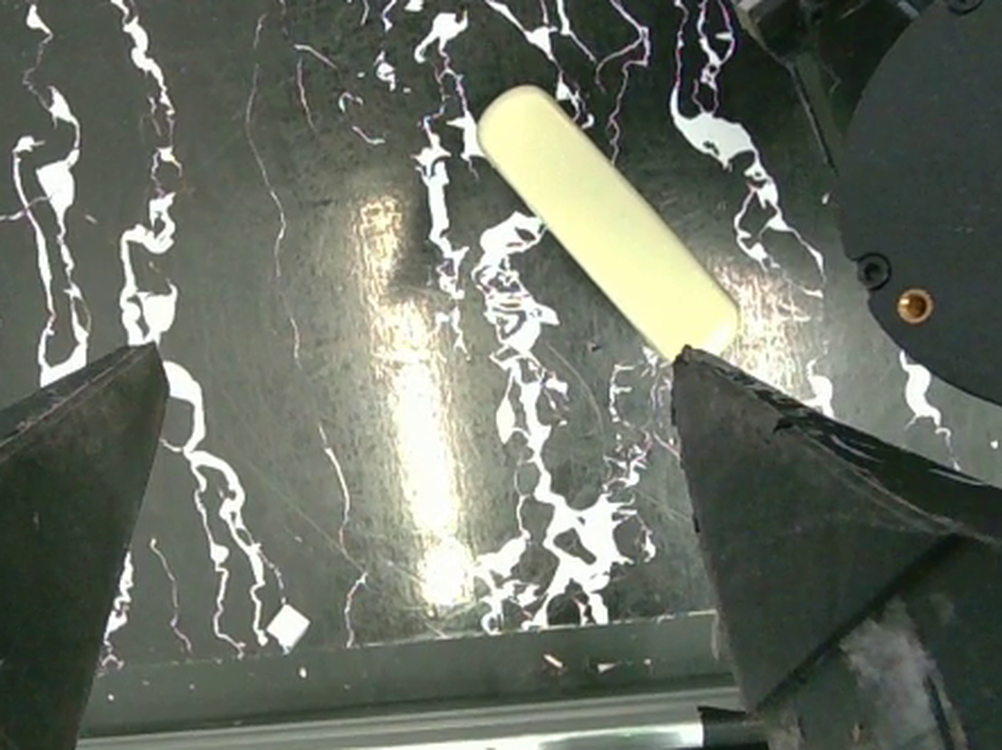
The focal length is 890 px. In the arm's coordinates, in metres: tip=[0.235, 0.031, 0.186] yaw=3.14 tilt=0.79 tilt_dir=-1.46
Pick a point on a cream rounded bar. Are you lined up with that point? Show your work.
Cream rounded bar: pixel (572, 189)
Spot straight below the gripper: (470, 264)
Gap right in the image ≈ 0.034 m
Gap up in the image ≈ 0.028 m
Image right, in the arm's axes = (cos(yaw), sin(yaw)) = (cos(3.14), sin(3.14)) = (-1.000, 0.002)
Image up, in the arm's axes = (-sin(yaw), cos(yaw)) = (-0.002, -1.000)
Move = gap right × image right + gap up × image up = 0.034 × (-1.000, 0.002) + 0.028 × (-0.002, -1.000) = (-0.034, -0.028) m
Goal = tip + move = (0.235, 0.031) + (-0.034, -0.028) = (0.201, 0.003) m
Length of the move = √((-0.034)² + (-0.028)²) = 0.044 m
Lined up (within 0.02 m)? 0.044 ≥ 0.02, so no
